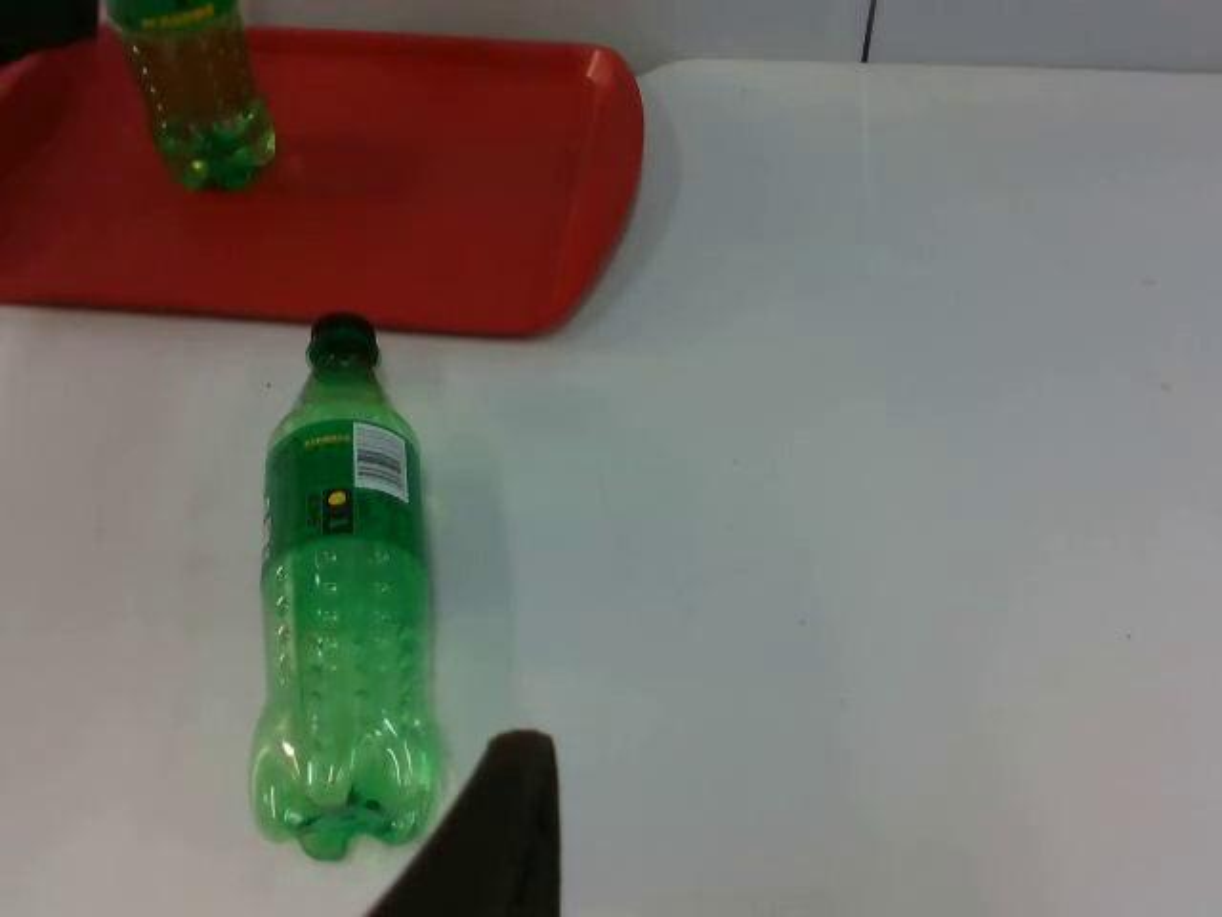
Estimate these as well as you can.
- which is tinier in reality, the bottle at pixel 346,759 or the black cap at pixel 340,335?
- the black cap
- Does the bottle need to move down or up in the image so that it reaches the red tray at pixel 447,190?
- up
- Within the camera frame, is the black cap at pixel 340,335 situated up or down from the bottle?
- up
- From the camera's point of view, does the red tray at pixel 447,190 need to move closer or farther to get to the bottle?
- closer
